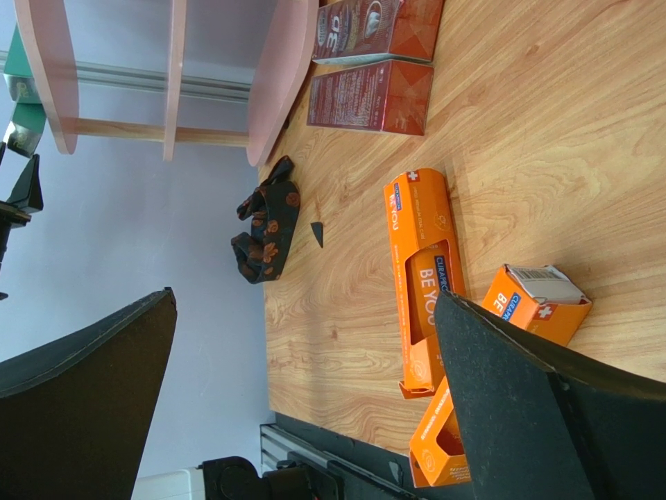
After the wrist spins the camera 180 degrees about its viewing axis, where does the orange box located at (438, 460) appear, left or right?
Left.
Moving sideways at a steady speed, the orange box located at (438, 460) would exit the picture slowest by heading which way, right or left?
Left.
